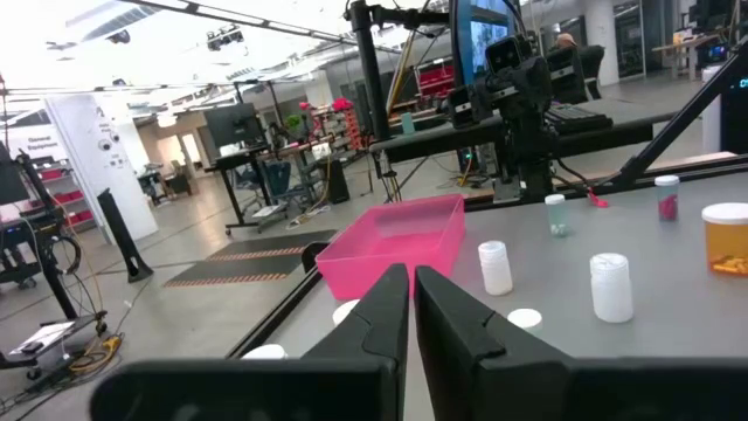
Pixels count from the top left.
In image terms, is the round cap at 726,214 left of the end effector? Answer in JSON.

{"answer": false}

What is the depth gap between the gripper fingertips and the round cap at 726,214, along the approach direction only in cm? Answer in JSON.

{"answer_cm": 20.4}

